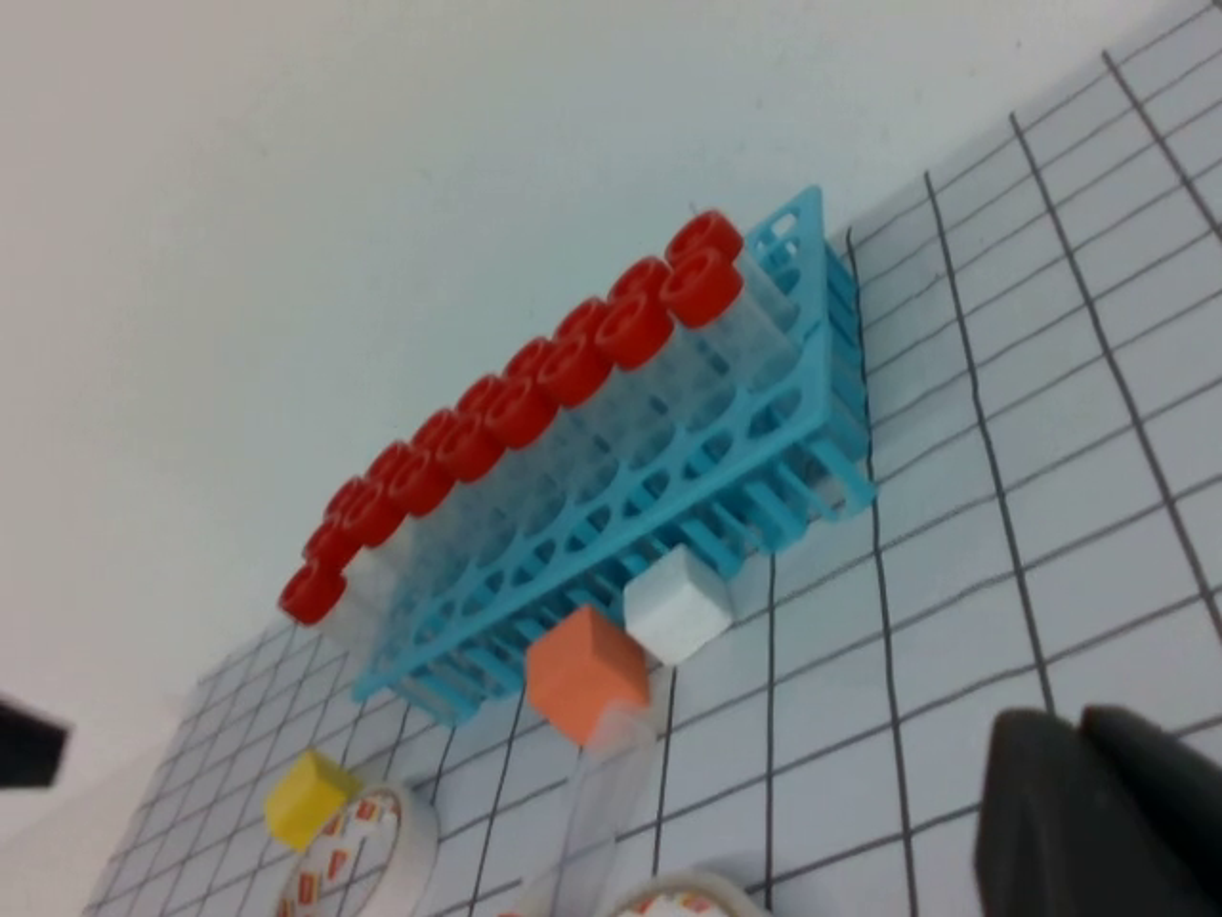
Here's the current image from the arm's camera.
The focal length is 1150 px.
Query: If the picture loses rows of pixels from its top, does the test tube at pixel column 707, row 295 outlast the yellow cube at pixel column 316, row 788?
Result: no
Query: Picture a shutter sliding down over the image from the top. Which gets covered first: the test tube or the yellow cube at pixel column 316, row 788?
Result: the test tube
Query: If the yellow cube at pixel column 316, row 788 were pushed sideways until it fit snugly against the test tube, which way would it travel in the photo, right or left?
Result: right
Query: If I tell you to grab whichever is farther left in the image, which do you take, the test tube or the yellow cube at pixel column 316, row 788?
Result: the yellow cube
